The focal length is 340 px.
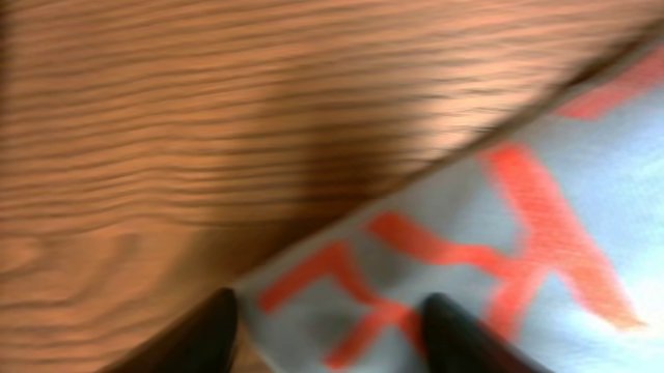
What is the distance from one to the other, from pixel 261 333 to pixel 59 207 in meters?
0.09

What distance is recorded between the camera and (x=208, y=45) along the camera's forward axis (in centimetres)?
11.0

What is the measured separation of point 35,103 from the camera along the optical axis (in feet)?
0.40

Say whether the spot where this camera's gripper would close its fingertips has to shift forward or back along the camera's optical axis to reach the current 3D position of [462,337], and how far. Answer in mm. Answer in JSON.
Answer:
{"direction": "back", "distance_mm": 26}

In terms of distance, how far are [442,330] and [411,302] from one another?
0.058ft

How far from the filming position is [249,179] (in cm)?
11.2

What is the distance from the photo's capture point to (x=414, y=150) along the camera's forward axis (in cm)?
10.2

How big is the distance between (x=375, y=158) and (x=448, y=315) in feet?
0.16

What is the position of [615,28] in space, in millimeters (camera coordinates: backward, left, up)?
(-91, -77, 43)

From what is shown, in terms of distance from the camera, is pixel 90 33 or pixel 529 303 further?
pixel 90 33

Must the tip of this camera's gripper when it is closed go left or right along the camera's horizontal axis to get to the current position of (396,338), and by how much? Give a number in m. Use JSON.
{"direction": "right", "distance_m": 0.019}

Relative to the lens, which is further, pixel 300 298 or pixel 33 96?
pixel 33 96

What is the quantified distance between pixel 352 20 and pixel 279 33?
23mm

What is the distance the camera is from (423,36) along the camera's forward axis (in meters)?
0.10

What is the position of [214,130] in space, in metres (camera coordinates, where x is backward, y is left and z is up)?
(-0.112, 0.040, 0.019)

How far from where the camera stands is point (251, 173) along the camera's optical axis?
0.365 feet

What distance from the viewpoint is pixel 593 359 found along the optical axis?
0.301 feet

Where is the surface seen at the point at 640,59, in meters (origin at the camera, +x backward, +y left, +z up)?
(-0.090, -0.083, 0.035)

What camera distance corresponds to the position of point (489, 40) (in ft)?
0.32

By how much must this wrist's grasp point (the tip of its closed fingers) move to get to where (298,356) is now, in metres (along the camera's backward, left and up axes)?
(-0.008, 0.010, -0.019)

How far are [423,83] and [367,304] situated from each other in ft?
0.22

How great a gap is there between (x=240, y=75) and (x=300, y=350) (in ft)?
0.29

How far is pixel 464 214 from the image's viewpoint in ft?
0.31

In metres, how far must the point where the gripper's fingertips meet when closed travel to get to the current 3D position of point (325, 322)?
0.009

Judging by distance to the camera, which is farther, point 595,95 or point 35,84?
point 35,84
